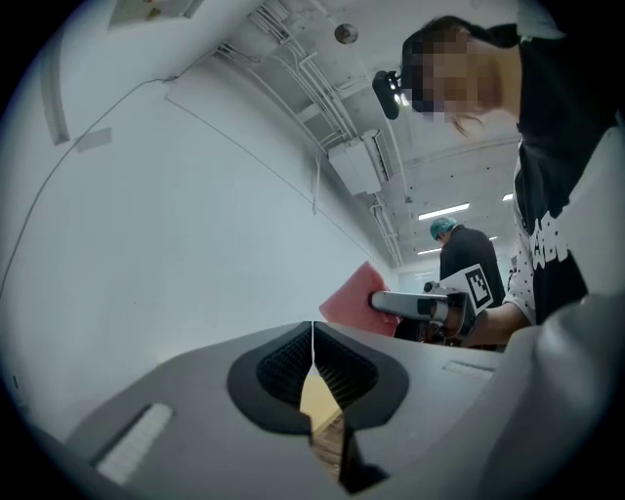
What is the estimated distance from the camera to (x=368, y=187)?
7.110ft

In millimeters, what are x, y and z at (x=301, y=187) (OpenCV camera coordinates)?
(-125, -629, 1482)

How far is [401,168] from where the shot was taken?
6.037 feet

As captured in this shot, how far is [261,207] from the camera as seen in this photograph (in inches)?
40.02

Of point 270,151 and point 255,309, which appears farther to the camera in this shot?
point 270,151

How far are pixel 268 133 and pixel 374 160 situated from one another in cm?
142.1

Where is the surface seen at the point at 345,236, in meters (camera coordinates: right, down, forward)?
(0.485, -0.163, 2.190)

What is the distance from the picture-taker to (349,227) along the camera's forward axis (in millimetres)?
2402

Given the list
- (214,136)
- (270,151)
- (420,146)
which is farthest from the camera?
(420,146)

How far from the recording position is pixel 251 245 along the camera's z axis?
0.895 meters

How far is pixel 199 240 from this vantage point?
643mm

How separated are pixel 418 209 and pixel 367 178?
2.269 metres

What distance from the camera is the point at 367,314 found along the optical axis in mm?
174

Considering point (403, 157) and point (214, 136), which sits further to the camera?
point (403, 157)

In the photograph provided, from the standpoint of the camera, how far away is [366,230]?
334.4 centimetres

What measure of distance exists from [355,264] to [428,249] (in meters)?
4.198

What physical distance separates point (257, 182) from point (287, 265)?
0.680 meters

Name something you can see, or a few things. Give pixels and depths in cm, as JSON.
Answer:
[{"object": "cloth", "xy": [350, 297], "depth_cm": 18.8}]
